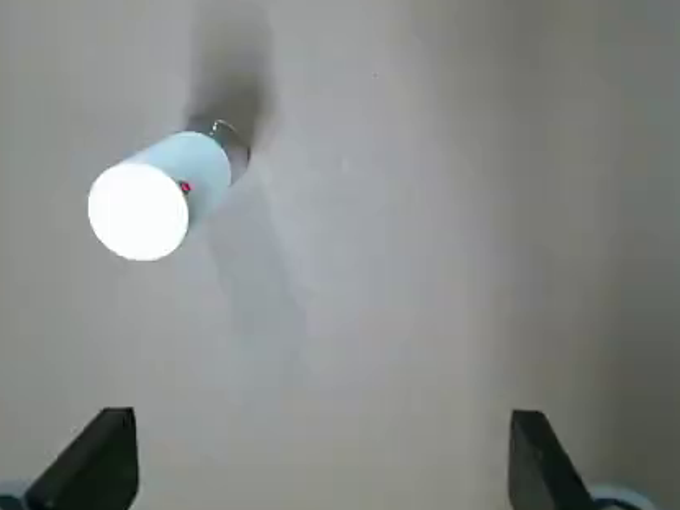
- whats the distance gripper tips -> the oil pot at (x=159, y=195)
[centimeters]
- Something like 23.9cm.
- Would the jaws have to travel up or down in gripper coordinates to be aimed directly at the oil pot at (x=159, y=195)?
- Move the gripper up.
